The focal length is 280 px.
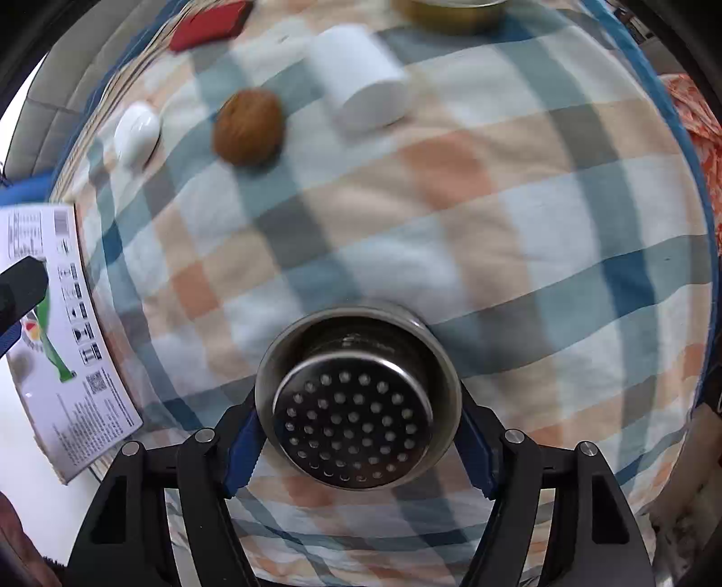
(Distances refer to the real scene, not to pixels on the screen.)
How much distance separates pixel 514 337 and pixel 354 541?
21.5 cm

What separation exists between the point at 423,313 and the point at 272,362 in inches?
2.72

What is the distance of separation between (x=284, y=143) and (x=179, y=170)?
0.257 feet

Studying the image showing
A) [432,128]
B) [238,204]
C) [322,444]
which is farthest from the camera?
[238,204]

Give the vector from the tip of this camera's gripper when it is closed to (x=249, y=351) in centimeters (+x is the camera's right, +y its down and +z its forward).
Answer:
(-6.3, -1.1, 2.2)

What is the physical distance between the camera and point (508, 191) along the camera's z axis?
0.101 metres

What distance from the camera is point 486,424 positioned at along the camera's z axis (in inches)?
3.10

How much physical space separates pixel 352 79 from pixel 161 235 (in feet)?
0.492

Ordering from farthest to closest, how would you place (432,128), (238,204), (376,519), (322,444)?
(376,519)
(238,204)
(432,128)
(322,444)

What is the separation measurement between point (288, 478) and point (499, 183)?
22.1 cm

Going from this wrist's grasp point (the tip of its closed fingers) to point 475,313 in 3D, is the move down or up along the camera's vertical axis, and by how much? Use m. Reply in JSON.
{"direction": "up", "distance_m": 0.033}

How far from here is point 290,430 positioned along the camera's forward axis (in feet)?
0.253

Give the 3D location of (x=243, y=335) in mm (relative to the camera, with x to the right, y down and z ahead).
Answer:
(-65, 16, 149)

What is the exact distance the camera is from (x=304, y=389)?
74 mm

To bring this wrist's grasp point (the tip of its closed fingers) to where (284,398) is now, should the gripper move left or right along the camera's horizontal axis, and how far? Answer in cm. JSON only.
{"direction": "left", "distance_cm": 2.2}

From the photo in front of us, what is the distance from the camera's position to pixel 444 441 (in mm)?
84

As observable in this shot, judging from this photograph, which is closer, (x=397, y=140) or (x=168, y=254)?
(x=397, y=140)

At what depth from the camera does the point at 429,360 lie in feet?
0.283

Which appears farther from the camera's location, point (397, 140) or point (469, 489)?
point (469, 489)

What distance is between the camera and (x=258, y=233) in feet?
0.433

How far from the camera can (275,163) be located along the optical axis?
121mm

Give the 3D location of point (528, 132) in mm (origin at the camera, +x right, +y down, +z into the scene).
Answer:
(77, -78, 90)

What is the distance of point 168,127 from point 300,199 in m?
0.125

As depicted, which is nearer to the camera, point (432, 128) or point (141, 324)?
point (432, 128)

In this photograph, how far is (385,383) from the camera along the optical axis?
0.071 meters

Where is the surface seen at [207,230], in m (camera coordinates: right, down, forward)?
(-0.085, -0.043, 0.139)

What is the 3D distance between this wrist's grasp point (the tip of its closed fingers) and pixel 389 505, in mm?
107
